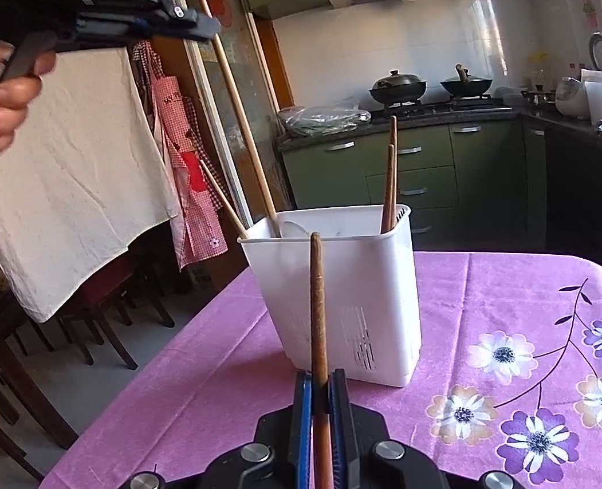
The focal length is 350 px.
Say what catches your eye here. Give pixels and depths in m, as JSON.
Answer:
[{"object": "dark chopstick", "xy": [318, 334], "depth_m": 0.130}, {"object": "white holder", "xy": [346, 299], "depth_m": 0.276}, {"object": "pink tablecloth", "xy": [489, 299], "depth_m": 0.378}]

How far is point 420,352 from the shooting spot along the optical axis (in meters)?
0.34

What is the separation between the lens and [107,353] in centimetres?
191.0

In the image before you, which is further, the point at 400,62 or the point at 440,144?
the point at 400,62

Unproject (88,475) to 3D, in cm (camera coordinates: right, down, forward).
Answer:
(-24.2, 24.1, 27.4)

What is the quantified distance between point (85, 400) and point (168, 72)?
1672mm

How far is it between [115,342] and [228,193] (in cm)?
102.9

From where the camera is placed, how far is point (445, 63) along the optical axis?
1874 millimetres

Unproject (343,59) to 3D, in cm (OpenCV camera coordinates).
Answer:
(25.2, -118.7, 202.0)

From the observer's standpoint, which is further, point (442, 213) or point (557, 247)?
point (442, 213)

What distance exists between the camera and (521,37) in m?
1.67

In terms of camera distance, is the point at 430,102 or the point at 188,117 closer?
the point at 188,117

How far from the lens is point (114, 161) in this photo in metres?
1.16

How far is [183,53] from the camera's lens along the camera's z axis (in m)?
1.18

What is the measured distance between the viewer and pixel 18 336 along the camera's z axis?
231.5cm

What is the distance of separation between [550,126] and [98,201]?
170.8cm

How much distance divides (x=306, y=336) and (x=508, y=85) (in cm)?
229.4

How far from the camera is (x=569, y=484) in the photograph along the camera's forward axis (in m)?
0.15
